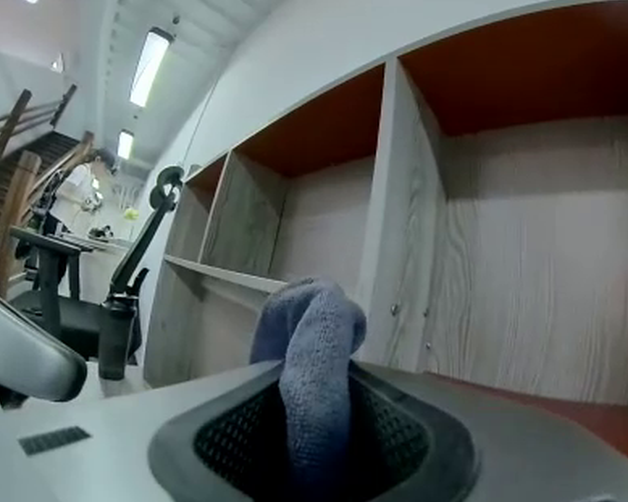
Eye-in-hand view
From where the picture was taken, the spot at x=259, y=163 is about 16.9 inches away.
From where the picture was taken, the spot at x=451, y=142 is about 10.0 inches away.
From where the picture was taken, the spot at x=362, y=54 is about 16.2 inches away.
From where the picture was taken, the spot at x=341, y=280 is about 12.9 inches away.
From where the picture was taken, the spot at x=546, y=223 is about 6.7 inches away.
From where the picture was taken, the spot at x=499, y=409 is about 2.1 inches away.
